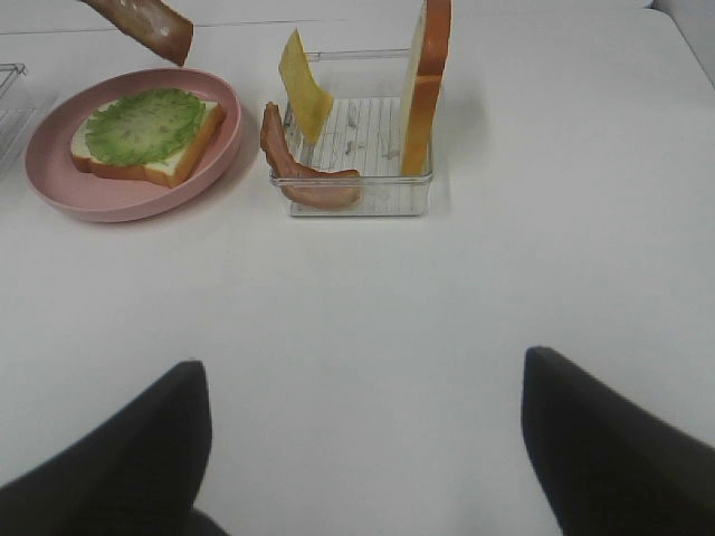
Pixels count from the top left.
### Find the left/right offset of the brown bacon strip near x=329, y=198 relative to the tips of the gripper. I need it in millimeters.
left by 16 millimeters

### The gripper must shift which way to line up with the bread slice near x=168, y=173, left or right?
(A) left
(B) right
A

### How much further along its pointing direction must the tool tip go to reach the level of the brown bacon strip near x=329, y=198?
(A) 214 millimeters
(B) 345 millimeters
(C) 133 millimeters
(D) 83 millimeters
B

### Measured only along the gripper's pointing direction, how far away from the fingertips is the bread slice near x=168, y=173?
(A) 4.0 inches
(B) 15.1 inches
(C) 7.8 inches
B

